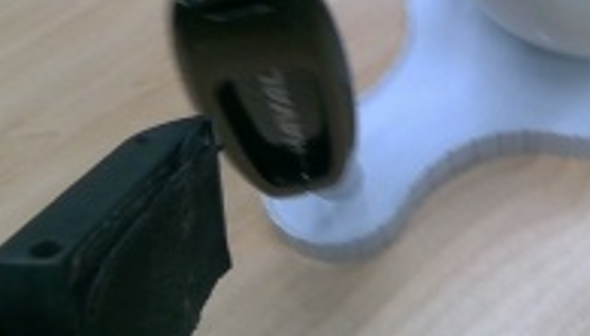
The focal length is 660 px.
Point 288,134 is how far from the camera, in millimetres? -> 188
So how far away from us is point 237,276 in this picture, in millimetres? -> 258
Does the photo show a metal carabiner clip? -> no
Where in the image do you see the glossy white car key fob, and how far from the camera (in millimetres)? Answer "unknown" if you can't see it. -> unknown
